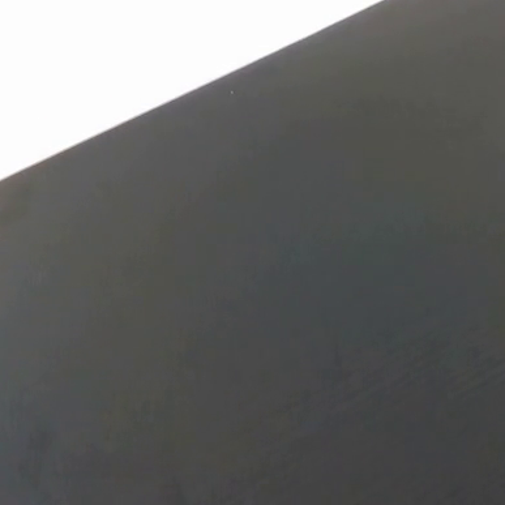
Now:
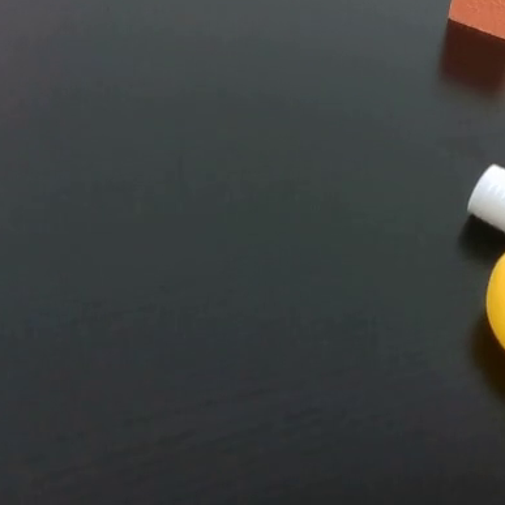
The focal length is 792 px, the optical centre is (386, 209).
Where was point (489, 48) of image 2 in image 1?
out of view
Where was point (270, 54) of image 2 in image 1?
[384, 227]
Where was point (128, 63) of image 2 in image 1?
[274, 279]
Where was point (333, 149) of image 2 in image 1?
[461, 302]
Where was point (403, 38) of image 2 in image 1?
[493, 168]
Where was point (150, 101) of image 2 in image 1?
[300, 308]
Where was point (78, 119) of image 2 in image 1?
[250, 346]
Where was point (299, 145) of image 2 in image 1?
[432, 308]
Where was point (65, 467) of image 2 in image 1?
out of view
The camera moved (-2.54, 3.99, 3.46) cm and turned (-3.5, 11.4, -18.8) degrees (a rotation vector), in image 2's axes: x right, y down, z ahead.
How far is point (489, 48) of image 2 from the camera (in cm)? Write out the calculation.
Same point in image 1: out of view, so can't triangulate
Estimated depth ~ 37.4 cm
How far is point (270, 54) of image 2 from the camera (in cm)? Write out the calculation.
Same point in image 1: (384, 227)
Lens distortion: small
Without the rotation = (384, 227) rotated by (3.5, -11.4, 18.8) degrees = (229, 151)
Parallax in y = 151 - 54 = 97 px
Pixels from centre = 151 - 209 = -58 px
Depth = (focal length * move down - pixels from centre * move ahead) / parallax = (792 * 3.99 - (-58) * 3.46) / 97 = (3160.08 - (-200.68)) / 97 = 3360.76 / 97 = 34.6 cm
